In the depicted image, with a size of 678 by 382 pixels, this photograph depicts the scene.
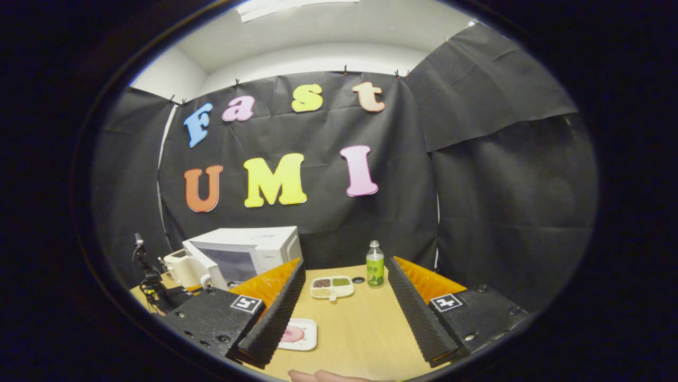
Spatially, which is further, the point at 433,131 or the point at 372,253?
the point at 433,131

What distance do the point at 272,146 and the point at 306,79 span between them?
0.59 meters

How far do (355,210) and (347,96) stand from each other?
764 mm

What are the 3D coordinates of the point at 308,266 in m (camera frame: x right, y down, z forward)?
(-0.163, 0.419, 0.789)

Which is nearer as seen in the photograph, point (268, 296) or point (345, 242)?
point (268, 296)

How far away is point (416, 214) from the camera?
830mm

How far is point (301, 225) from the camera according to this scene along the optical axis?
2.649 ft

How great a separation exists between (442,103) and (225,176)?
1.28 m

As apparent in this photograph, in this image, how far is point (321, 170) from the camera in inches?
32.94

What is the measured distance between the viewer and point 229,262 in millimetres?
489

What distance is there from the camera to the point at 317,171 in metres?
0.84

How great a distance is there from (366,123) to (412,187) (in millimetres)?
472

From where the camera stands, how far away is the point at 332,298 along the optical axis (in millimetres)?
464

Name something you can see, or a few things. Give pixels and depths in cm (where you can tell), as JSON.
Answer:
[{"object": "tabletop", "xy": [360, 329]}, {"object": "plated food", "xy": [292, 333]}, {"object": "microwave oven", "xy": [249, 254]}, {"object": "green bottle", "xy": [375, 265], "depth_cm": 51.2}]

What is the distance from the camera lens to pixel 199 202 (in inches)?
29.81

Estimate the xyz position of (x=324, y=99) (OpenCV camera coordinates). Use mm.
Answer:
(-92, -644, 865)

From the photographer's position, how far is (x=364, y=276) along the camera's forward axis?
2.085 feet

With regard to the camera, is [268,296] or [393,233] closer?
[268,296]
